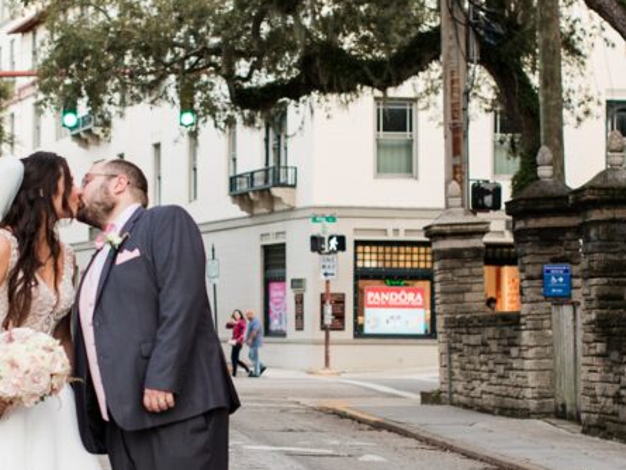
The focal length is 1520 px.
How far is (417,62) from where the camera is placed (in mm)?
25289

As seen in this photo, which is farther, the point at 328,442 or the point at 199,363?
the point at 328,442

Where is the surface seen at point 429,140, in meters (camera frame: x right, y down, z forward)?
(3.36, -2.73, 44.21)

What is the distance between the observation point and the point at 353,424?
21.2 metres

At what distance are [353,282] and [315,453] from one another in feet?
89.6

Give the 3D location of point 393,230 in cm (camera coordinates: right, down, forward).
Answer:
(230, -14, 4394)

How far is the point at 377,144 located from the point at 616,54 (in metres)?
8.66

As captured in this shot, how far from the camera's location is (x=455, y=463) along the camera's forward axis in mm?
15721

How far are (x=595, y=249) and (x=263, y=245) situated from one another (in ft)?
95.8

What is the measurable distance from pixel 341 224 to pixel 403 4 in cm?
1788

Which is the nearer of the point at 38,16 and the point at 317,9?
the point at 317,9

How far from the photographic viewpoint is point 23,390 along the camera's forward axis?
5707 mm

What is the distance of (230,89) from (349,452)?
37.2 feet

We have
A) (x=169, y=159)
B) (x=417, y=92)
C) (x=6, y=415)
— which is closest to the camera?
(x=6, y=415)

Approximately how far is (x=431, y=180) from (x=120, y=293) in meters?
38.4

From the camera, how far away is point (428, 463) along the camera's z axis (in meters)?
15.6

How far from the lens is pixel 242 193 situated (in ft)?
150

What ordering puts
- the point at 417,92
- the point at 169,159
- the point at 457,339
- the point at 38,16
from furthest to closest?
the point at 169,159
the point at 417,92
the point at 38,16
the point at 457,339

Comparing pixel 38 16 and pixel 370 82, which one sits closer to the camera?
pixel 370 82

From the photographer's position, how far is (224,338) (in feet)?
159

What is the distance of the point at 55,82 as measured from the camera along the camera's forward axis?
27615 mm

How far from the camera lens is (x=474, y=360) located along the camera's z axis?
22673 mm

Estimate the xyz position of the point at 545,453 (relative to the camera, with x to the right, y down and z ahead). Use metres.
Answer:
(2.40, 2.26, 15.81)
